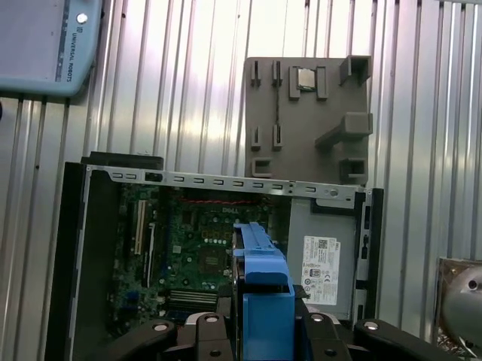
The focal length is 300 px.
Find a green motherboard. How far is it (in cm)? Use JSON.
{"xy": [175, 244], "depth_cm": 48.5}
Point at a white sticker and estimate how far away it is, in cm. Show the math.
Location: (320, 250)
Endpoints: (318, 304), (322, 237)
Apparent size = √((322 − 318)² + (304 − 237)²) = 67 px
Physical size ≈ 7.7 cm
Distance from the camera = focal length × physical size / apparent size = 300 × 7.7 / 67 = 34.5 cm
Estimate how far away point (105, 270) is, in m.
0.435
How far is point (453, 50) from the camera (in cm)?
52.3
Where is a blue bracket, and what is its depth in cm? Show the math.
Location: (268, 308)
Endpoints: (243, 294), (293, 289)
Apparent size = √((293 − 243)² + (294 − 289)²) = 50 px
Physical size ≈ 2.1 cm
Distance from the camera = focal length × physical size / apparent size = 300 × 2.1 / 50 = 12.6 cm
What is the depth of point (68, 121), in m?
0.511
